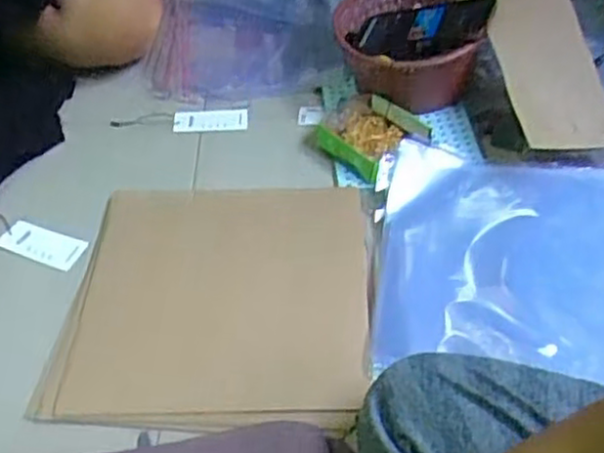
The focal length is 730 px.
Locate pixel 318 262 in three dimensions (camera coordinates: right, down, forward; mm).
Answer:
(16, 35, 712)

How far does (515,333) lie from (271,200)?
272 mm

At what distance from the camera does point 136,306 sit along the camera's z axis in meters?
0.671

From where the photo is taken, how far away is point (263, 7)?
3.076 feet

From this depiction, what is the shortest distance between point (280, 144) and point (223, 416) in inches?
14.08

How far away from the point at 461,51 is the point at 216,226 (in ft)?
1.056

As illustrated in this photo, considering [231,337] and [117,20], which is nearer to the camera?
[231,337]

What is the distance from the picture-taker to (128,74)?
0.952 meters

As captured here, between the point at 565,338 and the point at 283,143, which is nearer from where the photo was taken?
the point at 565,338

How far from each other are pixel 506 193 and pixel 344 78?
25.5 centimetres

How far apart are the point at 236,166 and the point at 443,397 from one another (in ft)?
1.506

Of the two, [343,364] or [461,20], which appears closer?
[343,364]

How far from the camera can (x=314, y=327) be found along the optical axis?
68.8cm

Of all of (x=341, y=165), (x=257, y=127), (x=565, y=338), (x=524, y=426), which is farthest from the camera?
(x=257, y=127)

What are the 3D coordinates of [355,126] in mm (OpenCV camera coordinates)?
(61, -115, 831)

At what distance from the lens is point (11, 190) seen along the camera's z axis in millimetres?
810

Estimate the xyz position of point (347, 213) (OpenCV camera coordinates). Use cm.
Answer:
(4.6, -1.3, 73.4)

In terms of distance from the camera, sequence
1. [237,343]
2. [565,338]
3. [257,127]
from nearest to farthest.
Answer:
[565,338] → [237,343] → [257,127]

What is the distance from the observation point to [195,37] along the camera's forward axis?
95.7 centimetres

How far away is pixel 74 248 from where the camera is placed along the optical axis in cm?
74.6

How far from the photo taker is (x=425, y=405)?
47.7 centimetres

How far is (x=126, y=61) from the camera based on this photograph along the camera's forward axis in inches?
37.80

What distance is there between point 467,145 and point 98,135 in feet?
1.411
